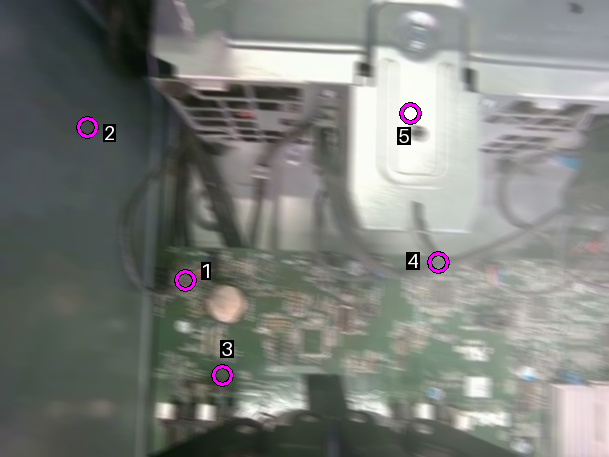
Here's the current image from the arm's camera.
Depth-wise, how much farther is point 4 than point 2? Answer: 2.7 in
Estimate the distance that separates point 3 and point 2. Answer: 5.6 in
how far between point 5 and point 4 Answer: 4.0 in
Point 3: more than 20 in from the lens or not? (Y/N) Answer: N
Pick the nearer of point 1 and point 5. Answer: point 5
